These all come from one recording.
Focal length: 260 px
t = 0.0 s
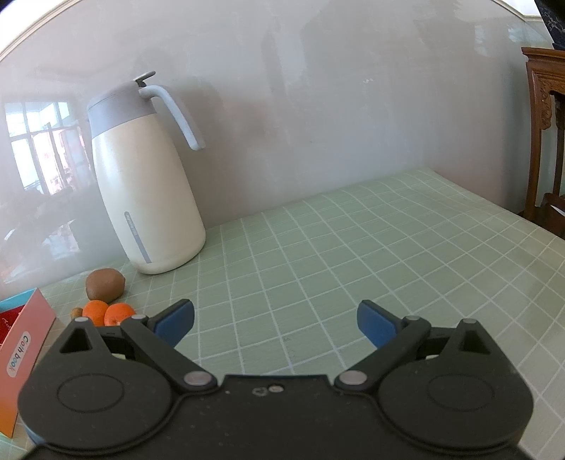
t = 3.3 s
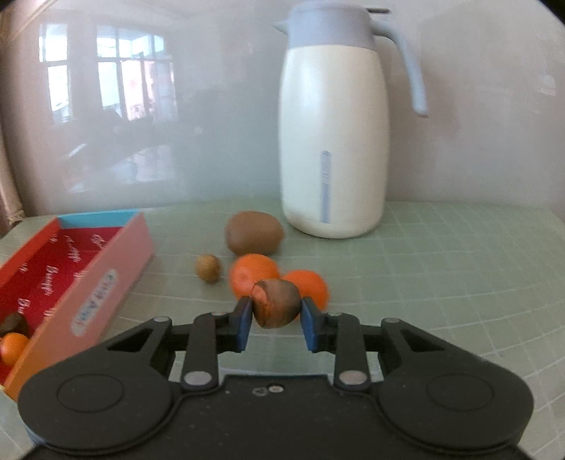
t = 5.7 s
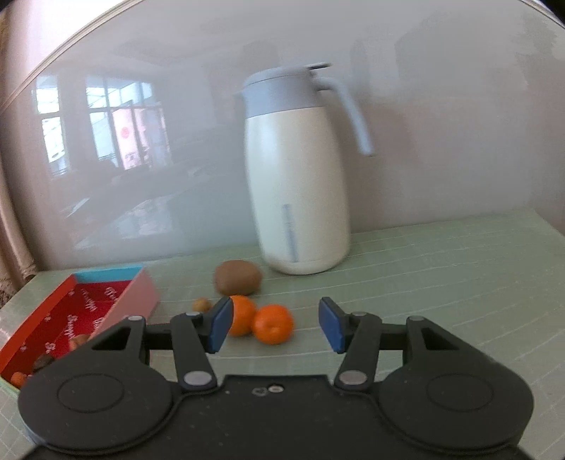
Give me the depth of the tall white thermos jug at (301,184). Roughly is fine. 12 inches
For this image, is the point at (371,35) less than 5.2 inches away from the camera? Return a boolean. false
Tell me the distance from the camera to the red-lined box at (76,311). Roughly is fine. 13 inches
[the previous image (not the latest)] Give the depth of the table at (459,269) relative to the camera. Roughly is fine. 9 inches
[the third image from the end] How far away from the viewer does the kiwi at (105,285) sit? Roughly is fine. 11 inches
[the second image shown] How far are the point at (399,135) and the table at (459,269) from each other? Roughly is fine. 8 inches
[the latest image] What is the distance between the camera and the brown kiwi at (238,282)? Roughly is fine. 12 inches
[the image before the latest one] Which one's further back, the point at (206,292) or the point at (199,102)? the point at (199,102)
